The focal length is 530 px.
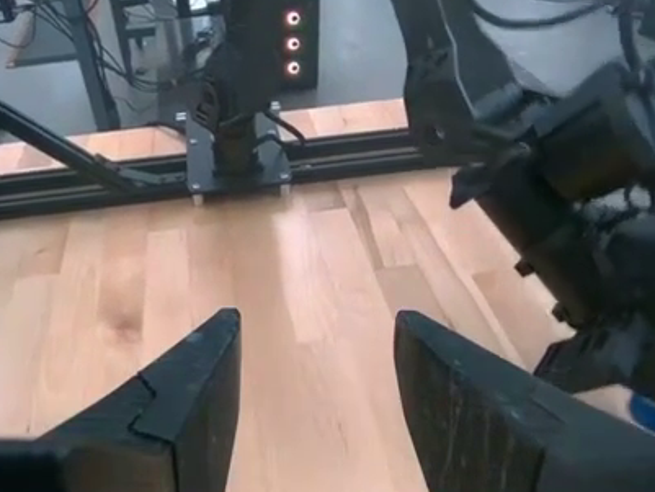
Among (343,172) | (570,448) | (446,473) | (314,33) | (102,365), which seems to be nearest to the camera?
(570,448)

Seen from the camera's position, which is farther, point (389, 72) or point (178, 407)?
point (389, 72)

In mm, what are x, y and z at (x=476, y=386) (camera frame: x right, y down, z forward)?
(20, 19, 75)

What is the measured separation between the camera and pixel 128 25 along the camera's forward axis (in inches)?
114.50

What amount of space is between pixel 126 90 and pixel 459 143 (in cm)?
224.7

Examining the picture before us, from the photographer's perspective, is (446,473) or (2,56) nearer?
(446,473)

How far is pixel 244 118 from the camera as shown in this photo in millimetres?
594

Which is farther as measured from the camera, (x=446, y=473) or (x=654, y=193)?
(x=654, y=193)

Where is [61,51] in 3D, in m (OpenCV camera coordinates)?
(-1.602, -1.174, 3.031)

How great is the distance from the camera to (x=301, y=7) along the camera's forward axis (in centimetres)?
267.8

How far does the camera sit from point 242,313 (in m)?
0.509

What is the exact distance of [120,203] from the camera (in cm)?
63.5

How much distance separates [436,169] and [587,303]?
360mm

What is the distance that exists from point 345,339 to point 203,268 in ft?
0.566

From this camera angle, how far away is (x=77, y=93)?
2.640 metres

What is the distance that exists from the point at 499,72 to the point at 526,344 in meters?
0.241

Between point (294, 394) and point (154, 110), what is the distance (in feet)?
6.584

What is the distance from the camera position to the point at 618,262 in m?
0.365

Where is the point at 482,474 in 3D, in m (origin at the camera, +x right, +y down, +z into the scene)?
(0.020, 0.031, 0.072)

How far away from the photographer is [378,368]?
0.466m

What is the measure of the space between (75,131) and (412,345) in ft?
8.555

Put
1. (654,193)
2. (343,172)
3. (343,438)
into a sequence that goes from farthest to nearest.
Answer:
(343,172)
(343,438)
(654,193)

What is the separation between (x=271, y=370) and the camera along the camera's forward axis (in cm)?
46.0
